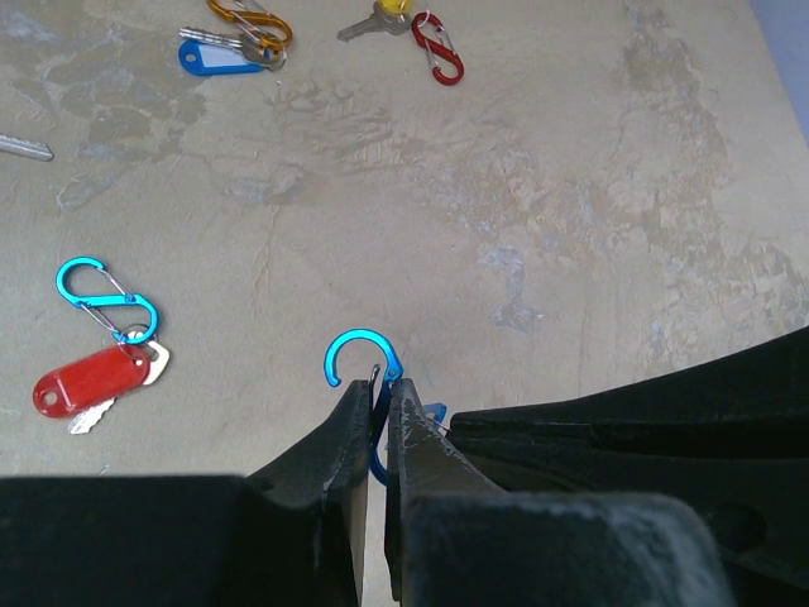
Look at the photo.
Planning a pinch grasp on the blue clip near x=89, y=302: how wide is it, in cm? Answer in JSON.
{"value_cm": 1.9}
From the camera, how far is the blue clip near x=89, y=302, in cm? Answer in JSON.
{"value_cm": 22.9}
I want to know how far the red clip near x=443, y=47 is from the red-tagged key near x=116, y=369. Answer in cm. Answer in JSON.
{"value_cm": 27.2}
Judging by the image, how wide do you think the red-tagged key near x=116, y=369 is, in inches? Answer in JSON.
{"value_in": 0.8}
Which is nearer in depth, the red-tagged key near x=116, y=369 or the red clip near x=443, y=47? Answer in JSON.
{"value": "red-tagged key"}
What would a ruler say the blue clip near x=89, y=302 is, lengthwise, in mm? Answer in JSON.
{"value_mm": 53}
